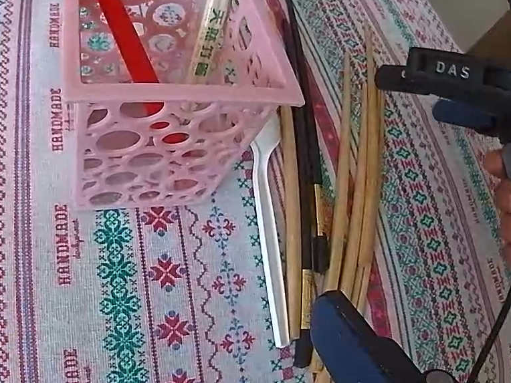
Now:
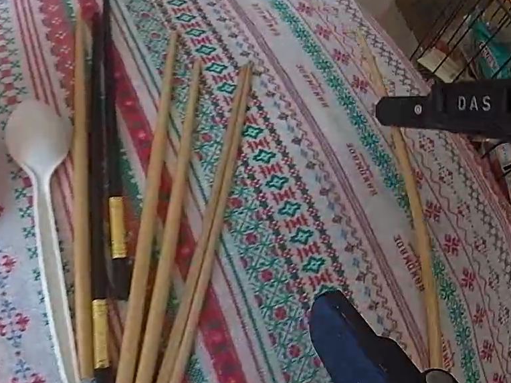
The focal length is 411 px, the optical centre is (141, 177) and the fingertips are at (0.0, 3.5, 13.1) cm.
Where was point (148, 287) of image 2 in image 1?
[337, 264]
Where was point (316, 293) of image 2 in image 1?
[440, 291]
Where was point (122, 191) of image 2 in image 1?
[320, 180]
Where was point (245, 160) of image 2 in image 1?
[400, 175]
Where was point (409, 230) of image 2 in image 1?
[498, 256]
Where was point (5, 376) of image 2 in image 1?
[219, 332]
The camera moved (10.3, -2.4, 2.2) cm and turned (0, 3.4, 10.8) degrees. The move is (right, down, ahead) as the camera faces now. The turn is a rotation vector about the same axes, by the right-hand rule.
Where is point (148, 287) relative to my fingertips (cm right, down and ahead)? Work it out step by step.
Same point in image 1: (337, 264)
Lens distortion: too large to triangulate
Depth by eye ≈ 19.4 cm
Right of the camera = (x - centre x) * depth / focal length = (148 - 141) * 19.4 / 411 = 0.3 cm
Down from the camera = (y - centre y) * depth / focal length = (287 - 177) * 19.4 / 411 = 5.2 cm
Offset = (right, down, depth) - fingertips = (0.3, 5.2, 19.4) - (0.0, 3.5, 13.1) = (0.3, 1.7, 6.3) cm
Between the fingers? no
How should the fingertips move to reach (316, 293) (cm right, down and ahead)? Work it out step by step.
Same point in image 1: (440, 291)
Lens distortion: too large to triangulate
Depth by eye ≈ 20.4 cm
Right of the camera ≈ 9.6 cm
Down from the camera ≈ 6.3 cm
Offset = (right, down, depth) - fingertips = (9.6, 6.3, 20.4) - (0.0, 3.5, 13.1) = (9.6, 2.8, 7.3) cm
Between the fingers? no
